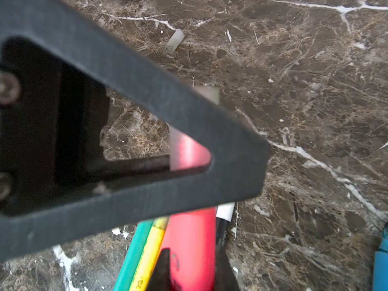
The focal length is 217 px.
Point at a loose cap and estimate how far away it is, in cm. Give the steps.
Location: (174, 40)
Endpoints: (167, 52), (182, 30)
Size in pixels = √((182 - 167)² + (52 - 30)²) = 27 px
Real size ≈ 4.1 cm
Depth = focal length × real size / size in pixels = 217 × 4.1 / 27 = 33.0 cm
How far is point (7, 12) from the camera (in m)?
0.04
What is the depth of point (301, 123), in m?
0.25
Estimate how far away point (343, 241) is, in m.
0.19
